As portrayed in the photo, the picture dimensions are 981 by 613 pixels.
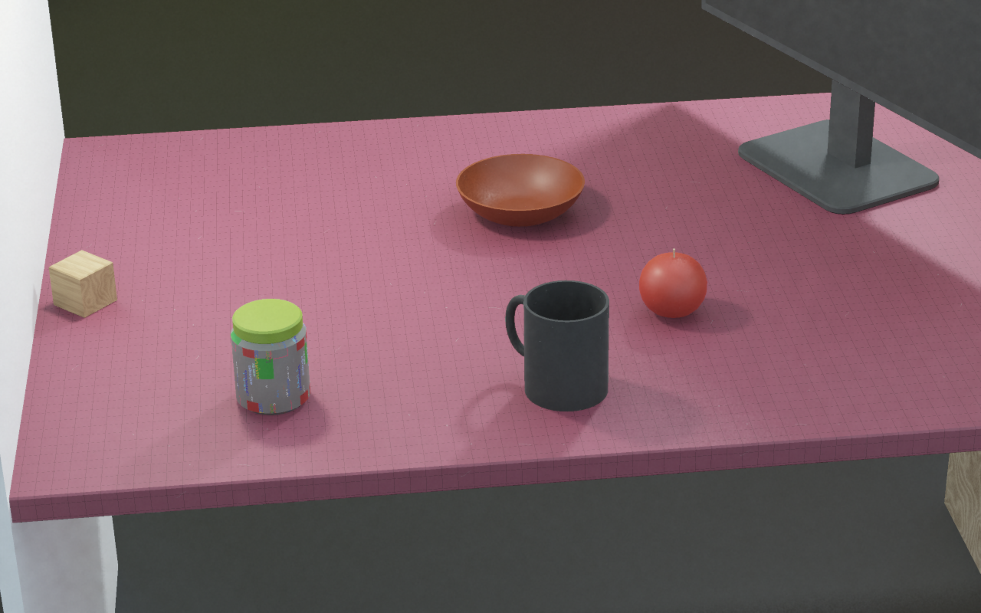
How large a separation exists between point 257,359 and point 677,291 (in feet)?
1.547

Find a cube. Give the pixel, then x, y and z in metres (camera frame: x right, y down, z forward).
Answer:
[83, 283], at (-0.451, -0.025, 2.391)

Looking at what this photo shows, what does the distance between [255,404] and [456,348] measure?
9.62 inches

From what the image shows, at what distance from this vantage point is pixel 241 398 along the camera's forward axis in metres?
2.226

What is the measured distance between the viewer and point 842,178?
2.663m

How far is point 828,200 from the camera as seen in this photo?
8.566 ft

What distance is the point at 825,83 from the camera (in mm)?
4671

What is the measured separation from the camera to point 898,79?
2.549m

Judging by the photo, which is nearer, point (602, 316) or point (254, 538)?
point (602, 316)

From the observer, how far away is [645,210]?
261.8cm

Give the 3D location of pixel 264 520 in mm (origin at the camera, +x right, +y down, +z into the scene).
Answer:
(-342, 325, 3274)

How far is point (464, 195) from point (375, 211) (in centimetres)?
12.6

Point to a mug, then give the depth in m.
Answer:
(563, 344), 2.184 m

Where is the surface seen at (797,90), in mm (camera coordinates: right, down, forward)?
(659, -465, 4642)

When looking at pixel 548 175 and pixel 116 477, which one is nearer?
pixel 116 477

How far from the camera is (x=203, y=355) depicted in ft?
7.655

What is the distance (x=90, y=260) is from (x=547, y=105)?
89.61 inches

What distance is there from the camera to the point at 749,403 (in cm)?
223.1

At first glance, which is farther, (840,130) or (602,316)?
(840,130)
